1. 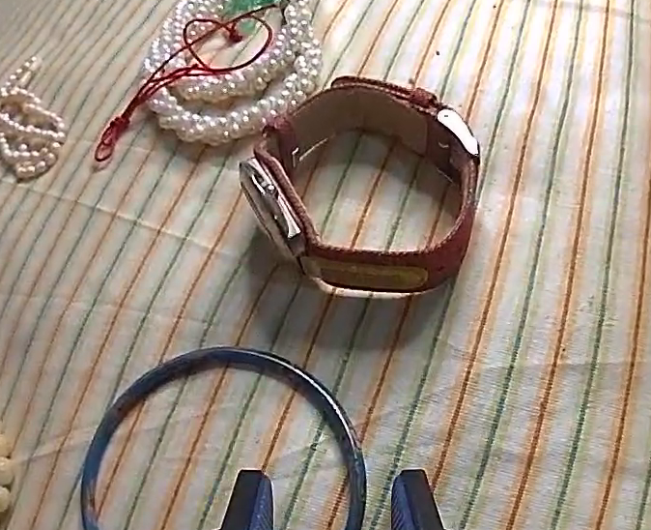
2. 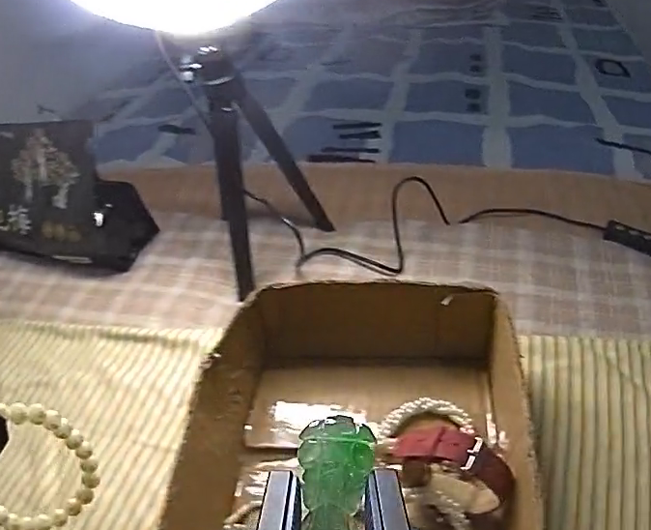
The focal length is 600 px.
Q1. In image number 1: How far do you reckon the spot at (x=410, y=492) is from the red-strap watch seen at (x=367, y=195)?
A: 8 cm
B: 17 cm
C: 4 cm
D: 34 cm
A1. A

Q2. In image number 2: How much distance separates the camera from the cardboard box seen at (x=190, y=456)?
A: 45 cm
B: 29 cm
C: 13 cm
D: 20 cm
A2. B

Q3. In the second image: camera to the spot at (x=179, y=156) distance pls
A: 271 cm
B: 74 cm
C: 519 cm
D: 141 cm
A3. B

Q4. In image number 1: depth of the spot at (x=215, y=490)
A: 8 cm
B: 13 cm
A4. B

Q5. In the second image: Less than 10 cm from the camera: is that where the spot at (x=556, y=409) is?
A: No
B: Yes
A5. A

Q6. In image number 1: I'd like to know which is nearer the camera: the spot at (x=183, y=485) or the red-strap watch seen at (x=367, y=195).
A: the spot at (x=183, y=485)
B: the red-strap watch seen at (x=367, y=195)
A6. A

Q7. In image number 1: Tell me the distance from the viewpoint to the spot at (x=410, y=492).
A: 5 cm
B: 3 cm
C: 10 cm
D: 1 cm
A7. C

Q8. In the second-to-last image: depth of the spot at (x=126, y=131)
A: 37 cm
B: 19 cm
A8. B

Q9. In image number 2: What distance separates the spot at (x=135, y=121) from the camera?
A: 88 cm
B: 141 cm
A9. A

